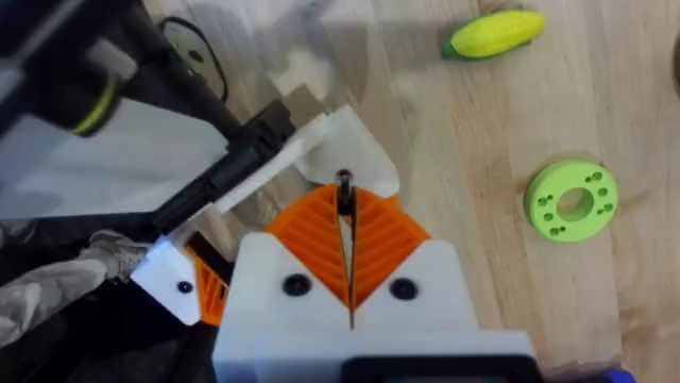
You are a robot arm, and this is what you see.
- If I drew a straight line from the spot at <549, 78> to the vegetable near <494, 35>, how long would it be, in cm?
- 8.4 cm
- The spot at <636, 47> and the spot at <627, 152>: distance, in cm?
- 10.3 cm
- Estimate how far the spot at <312, 26> lies from the spot at <211, 23> in the physical scene. Use cm.
- 9.3 cm
- Hey, which is nearer the camera, the vegetable near <494, 35> or the spot at <627, 152>?
- the vegetable near <494, 35>
- Range to the spot at <636, 47>, in cm?
- 36.3 cm
- Ranking the spot at <395, 72> and the spot at <548, 301> by distance from the camera, which comes out farther?
- the spot at <548, 301>
- what is distance of the spot at <312, 26> to the camera
Use cm.
- 35.7 cm
